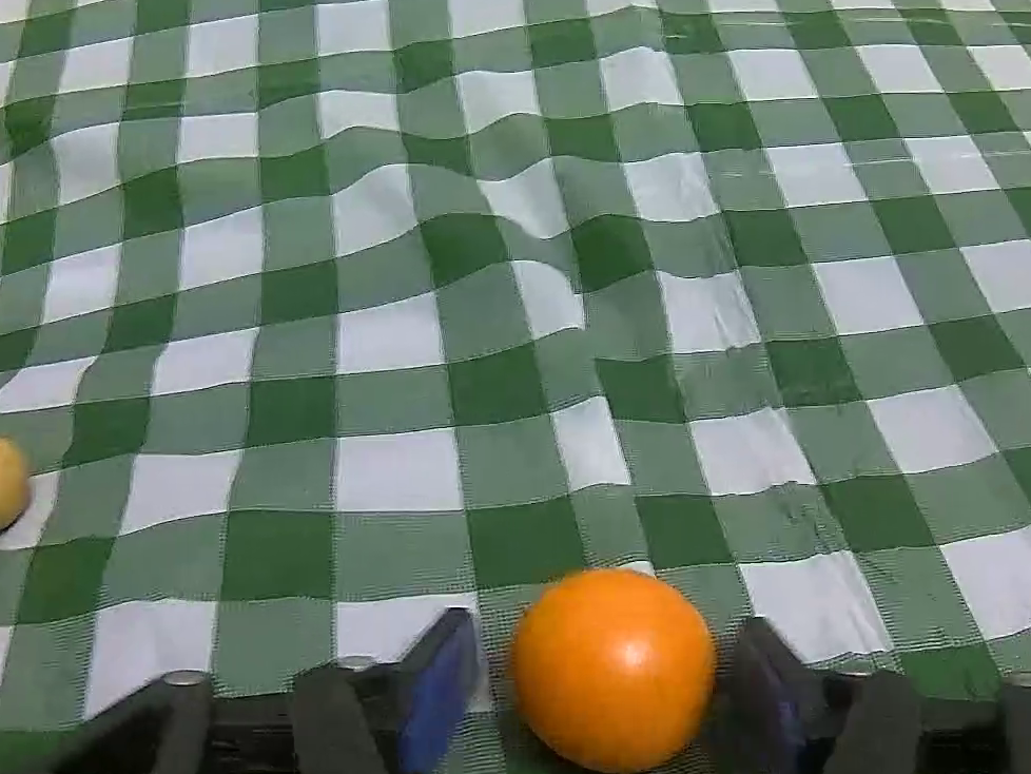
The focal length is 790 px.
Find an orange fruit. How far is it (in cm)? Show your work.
Pixel: (613, 656)
Edges: (514, 634), (708, 704)
Size in pixels = √((708 − 514)² + (704 − 634)²) = 206 px
Real size ≈ 3.3 cm
Depth = focal length × real size / size in pixels = 790 × 3.3 / 206 = 12.7 cm
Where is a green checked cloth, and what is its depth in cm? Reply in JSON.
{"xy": [858, 190], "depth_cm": 28.0}
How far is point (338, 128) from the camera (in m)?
0.288
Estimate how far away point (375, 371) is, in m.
0.232
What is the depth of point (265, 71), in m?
0.294
